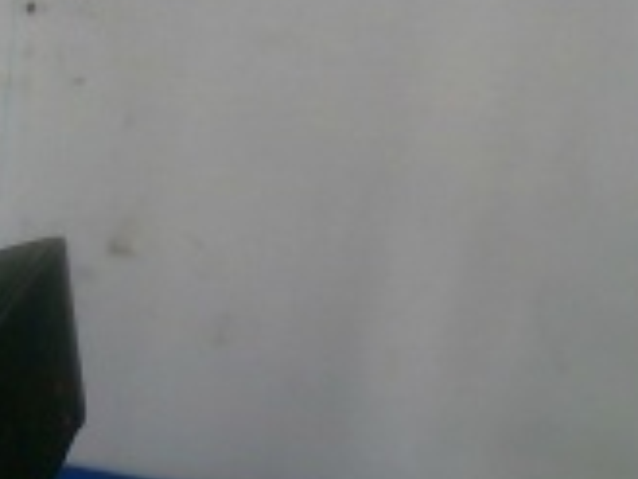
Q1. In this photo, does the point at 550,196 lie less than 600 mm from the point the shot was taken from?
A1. Yes

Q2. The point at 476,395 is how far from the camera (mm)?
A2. 268 mm

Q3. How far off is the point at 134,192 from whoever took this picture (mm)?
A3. 261 mm

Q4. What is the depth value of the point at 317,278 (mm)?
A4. 263 mm

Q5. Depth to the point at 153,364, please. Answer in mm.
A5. 272 mm

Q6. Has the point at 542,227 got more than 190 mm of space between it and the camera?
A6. Yes

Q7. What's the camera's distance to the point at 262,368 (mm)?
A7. 270 mm

